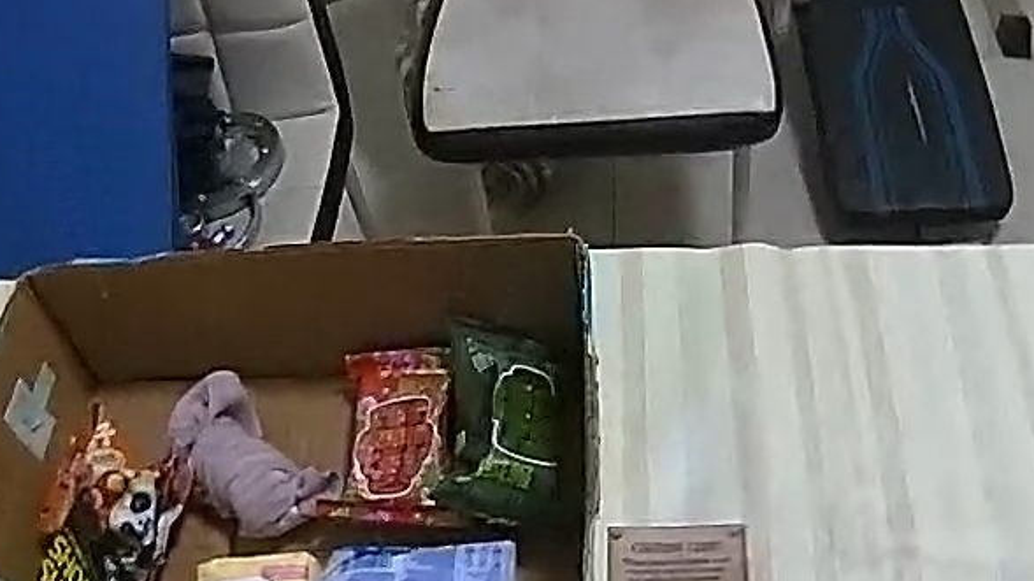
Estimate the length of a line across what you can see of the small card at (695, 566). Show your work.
Physical size ≈ 7.6 cm
Opposite edges: (603, 569), (747, 565)
Apparent size = √((747 - 603)² + (569 - 565)²) = 144 px
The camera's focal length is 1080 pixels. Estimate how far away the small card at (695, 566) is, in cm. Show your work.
Depth = focal length × physical size / apparent size = 1080 × 7.6 / 144 = 57.0 cm
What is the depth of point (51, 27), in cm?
102.5
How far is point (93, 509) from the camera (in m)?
0.544
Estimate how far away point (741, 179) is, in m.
1.350
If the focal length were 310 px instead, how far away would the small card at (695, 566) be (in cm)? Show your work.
Depth = focal length × physical size / apparent size = 310 × 7.6 / 144 = 16.4 cm
